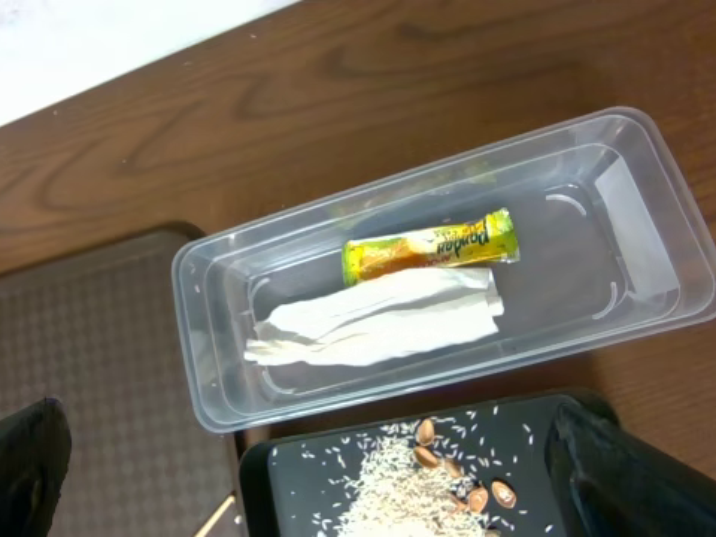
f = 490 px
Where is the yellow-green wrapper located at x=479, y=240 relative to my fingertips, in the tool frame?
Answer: right by 13.2 cm, down by 6.2 cm and forward by 26.8 cm
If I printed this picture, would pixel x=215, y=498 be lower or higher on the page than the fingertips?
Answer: lower
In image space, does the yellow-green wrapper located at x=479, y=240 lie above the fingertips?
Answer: yes
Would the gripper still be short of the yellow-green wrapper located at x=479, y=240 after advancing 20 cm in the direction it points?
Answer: yes
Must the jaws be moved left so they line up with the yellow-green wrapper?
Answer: no
